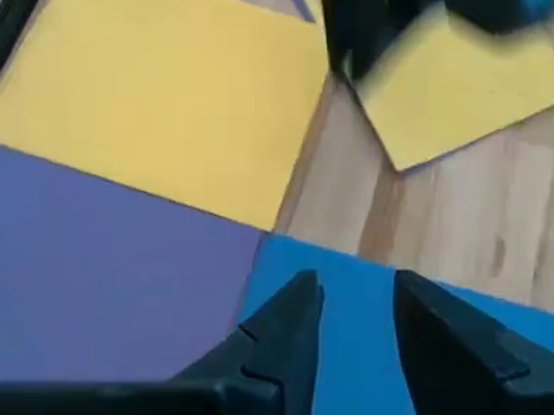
<question>Estimate depth: the surface at (288, 20).</question>
<answer>Around 50.1 cm.</answer>
<question>Find the depth of the surface at (13, 295).</question>
<answer>Maybe 43.3 cm.</answer>
<question>How far into the scene is the surface at (326, 275), counting from the camera?</question>
<answer>It's roughly 43.8 cm from the lens.</answer>
<question>Range to the surface at (457, 253)?</question>
<answer>I'd say 44.0 cm.</answer>
<question>Determine whether the surface at (525, 83) is positioned at a distance of less than 20 cm from the camera.</question>
<answer>No</answer>
<question>What margin of depth does the surface at (39, 261) have over the surface at (253, 339)?</question>
<answer>It's 37.0 cm deeper.</answer>
